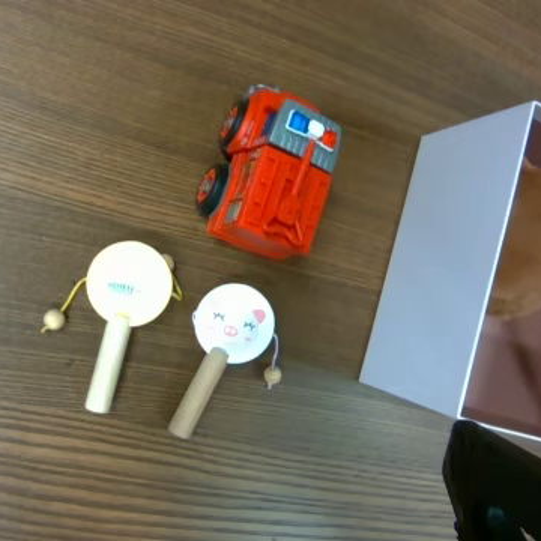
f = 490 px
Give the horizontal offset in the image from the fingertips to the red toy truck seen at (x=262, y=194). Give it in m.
right by 0.025
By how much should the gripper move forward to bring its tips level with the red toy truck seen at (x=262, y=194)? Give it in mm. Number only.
174
